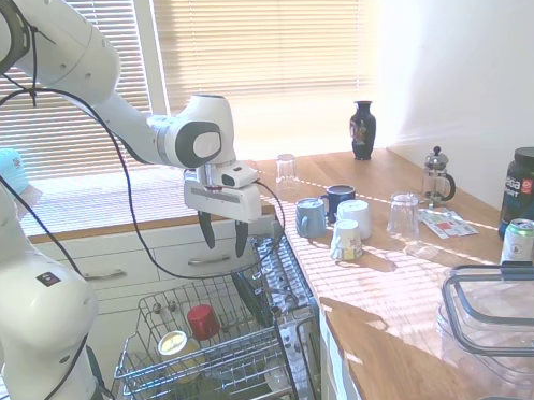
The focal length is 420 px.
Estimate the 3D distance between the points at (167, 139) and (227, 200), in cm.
19.2
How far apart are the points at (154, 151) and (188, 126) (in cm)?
8.6
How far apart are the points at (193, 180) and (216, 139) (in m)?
0.161
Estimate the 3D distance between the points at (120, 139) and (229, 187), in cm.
22.4
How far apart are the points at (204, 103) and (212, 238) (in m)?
0.324
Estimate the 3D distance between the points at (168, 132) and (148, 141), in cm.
5.1
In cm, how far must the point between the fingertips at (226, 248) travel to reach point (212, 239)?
4.3
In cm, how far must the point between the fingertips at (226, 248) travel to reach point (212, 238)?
4.4
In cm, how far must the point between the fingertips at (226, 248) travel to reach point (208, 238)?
4.8
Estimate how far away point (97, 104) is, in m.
0.621
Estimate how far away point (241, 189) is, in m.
0.848
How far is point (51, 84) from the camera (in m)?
0.568
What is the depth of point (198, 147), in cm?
76.5
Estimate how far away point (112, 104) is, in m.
0.729
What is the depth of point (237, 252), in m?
0.939
